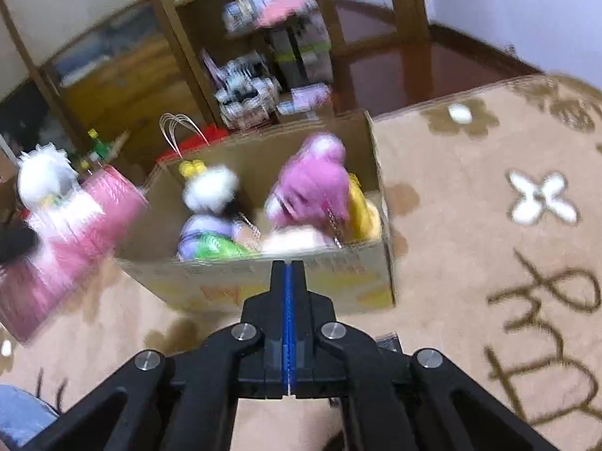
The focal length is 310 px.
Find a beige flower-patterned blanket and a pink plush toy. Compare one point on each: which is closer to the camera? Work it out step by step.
Beige flower-patterned blanket: pixel (537, 207), depth ≈ 24.7 cm
Pink plush toy: pixel (310, 191), depth ≈ 19.9 cm
Comparison: 19.9 < 24.7
Closer: pink plush toy
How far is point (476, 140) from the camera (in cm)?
34.5
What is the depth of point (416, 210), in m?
0.312
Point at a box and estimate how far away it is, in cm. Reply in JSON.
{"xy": [355, 275], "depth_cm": 20.6}
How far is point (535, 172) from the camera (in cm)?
27.6
